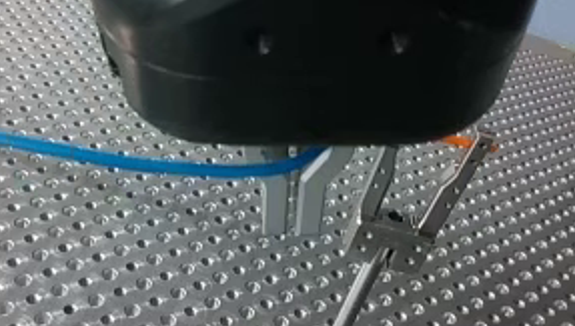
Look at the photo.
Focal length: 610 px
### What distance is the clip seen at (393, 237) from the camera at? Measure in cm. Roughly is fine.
23 centimeters

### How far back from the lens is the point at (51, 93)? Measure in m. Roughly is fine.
0.46 meters

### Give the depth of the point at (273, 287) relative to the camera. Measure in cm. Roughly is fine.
36 centimeters

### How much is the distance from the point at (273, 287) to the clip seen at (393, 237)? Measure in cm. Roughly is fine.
14 centimeters

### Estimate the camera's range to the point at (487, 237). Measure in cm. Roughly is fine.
45 centimeters

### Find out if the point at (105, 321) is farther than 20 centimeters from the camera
Yes

